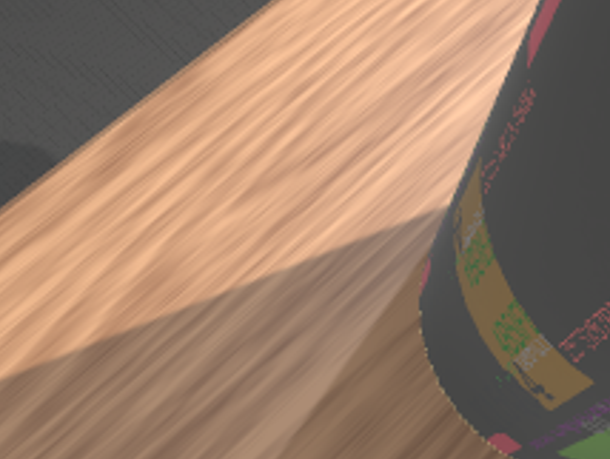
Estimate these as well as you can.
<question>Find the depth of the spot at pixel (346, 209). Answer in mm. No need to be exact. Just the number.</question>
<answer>162</answer>
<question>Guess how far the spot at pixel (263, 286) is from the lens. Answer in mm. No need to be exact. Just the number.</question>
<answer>157</answer>
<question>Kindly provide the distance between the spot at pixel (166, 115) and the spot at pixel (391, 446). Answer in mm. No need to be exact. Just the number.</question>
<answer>68</answer>
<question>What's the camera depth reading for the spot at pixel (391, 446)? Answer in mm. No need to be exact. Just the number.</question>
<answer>148</answer>
